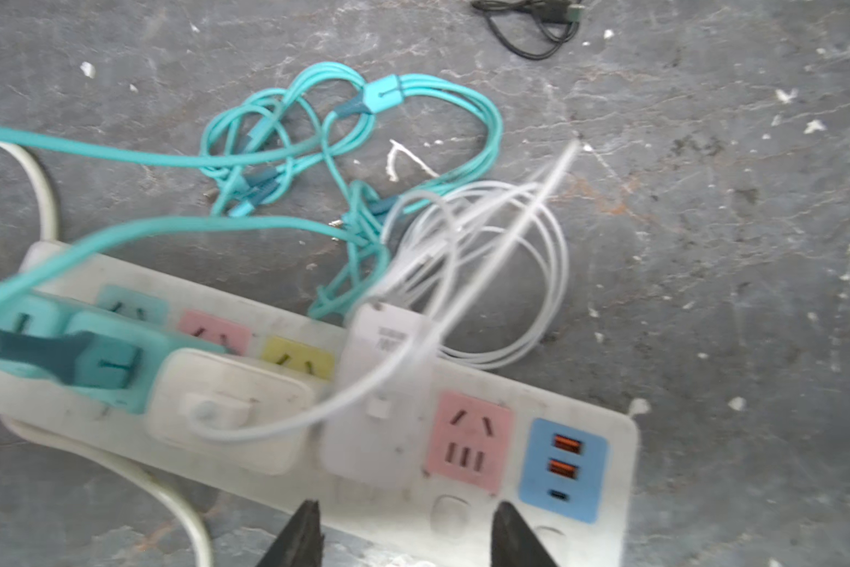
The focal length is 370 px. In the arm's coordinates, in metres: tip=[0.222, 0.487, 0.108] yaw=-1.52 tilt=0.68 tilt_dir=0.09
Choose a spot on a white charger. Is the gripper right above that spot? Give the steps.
White charger: at (231, 411)
Where the gripper would land: (410, 465)
Gap right in the picture ≈ -0.050 m
Gap up in the picture ≈ 0.025 m
Picture right, in the arm's axes = (cos(yaw), sin(yaw)) = (cos(-1.52), sin(-1.52)) = (0.051, -0.999)
Picture up, in the arm's axes = (-sin(yaw), cos(yaw)) = (0.999, 0.051)
Move = gap right × picture right + gap up × picture up = -0.050 × (0.051, -0.999) + 0.025 × (0.999, 0.051) = (0.022, 0.051) m
Target = tip + move = (0.222, 0.487) + (0.022, 0.051) = (0.244, 0.538) m
Length of the move = √(0.022² + 0.051²) = 0.056 m
Lined up (within 0.02 m)? 0.056 ≥ 0.02, so no
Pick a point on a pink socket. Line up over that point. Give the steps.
Pink socket: at (468, 438)
Where the gripper would land: (410, 465)
Gap right in the picture ≈ 0.026 m
Gap up in the picture ≈ 0.011 m
Picture right, in the arm's axes = (cos(yaw), sin(yaw)) = (cos(-1.52), sin(-1.52)) = (0.051, -0.999)
Picture up, in the arm's axes = (-sin(yaw), cos(yaw)) = (0.999, 0.051)
Move = gap right × picture right + gap up × picture up = 0.026 × (0.051, -0.999) + 0.011 × (0.999, 0.051) = (0.012, -0.025) m
Target = tip + move = (0.222, 0.487) + (0.012, -0.025) = (0.234, 0.462) m
Length of the move = √(0.012² + (-0.025)²) = 0.028 m
Lined up before moving (within 0.02 m)? 0.028 ≥ 0.02, so no
